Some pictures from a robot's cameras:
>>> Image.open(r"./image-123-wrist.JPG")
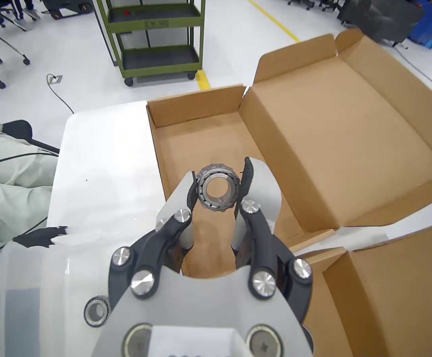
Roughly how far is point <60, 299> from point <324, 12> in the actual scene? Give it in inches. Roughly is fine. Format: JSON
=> {"value_in": 164}
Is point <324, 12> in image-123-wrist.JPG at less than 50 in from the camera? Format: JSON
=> {"value": false}
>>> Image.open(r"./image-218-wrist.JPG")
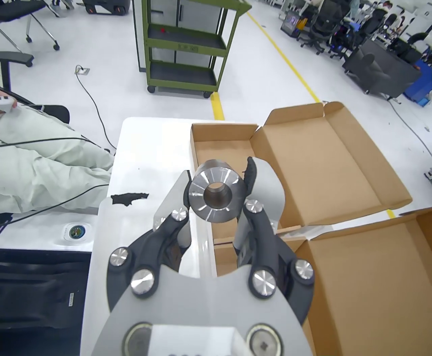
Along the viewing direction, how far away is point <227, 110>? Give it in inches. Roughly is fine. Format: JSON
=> {"value_in": 59}
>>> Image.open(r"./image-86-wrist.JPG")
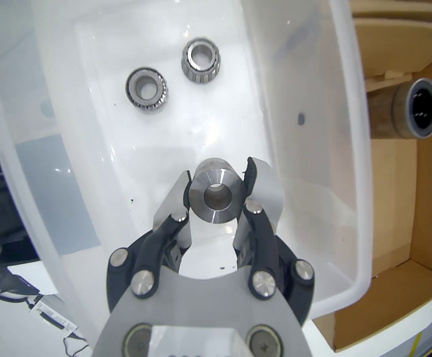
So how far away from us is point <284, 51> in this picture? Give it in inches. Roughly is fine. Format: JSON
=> {"value_in": 5}
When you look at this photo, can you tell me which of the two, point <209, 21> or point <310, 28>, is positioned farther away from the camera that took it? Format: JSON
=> {"value": "point <209, 21>"}
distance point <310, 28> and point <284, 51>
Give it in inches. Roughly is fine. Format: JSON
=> {"value_in": 1}
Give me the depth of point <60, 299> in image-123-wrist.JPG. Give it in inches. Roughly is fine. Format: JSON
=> {"value_in": 8}
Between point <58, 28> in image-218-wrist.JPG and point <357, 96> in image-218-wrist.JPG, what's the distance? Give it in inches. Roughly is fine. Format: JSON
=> {"value_in": 167}
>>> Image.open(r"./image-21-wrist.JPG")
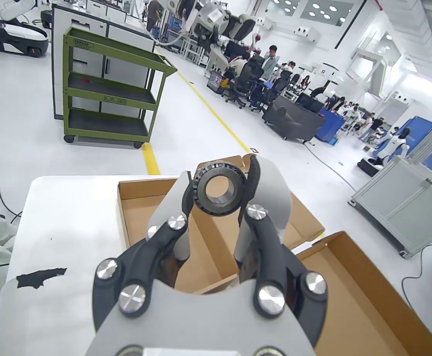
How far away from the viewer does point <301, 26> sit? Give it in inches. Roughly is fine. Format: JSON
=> {"value_in": 213}
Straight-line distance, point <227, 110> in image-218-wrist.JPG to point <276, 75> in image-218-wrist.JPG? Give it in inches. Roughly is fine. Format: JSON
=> {"value_in": 43}
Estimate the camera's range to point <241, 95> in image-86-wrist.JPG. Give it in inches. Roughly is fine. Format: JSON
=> {"value_in": 7}
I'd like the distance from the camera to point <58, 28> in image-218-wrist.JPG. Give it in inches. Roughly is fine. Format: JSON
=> {"value_in": 71}
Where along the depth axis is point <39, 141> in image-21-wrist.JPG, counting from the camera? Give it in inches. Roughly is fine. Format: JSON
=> {"value_in": 49}
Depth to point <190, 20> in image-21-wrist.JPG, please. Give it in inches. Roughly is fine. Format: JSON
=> {"value_in": 13}
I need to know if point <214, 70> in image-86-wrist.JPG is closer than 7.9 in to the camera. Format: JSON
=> {"value": true}
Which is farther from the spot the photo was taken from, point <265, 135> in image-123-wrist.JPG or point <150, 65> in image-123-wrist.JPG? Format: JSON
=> {"value": "point <150, 65> in image-123-wrist.JPG"}
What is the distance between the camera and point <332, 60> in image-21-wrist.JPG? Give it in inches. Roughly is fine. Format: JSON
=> {"value_in": 200}
